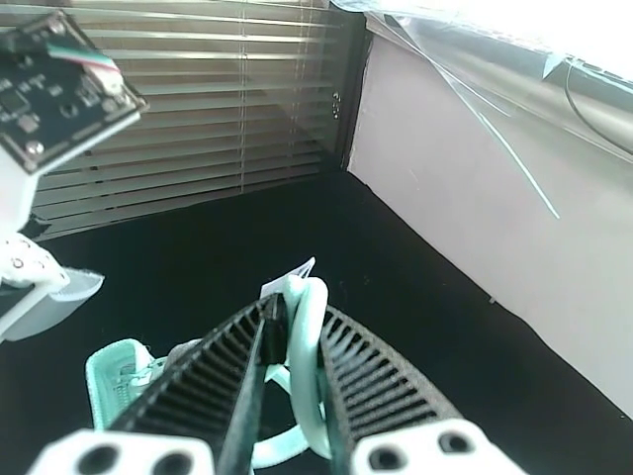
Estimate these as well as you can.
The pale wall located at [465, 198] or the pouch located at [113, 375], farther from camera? The pale wall, I'd say.
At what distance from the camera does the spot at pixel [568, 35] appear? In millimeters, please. 419 mm, roughly.
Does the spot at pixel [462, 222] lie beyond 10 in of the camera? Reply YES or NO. YES
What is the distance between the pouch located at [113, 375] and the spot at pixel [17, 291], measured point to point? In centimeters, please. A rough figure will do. Somewhere around 7 cm.
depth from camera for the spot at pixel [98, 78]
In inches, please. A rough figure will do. 5 in or so.
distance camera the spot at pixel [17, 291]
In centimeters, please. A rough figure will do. The camera is 16 cm from the spot at pixel [17, 291].
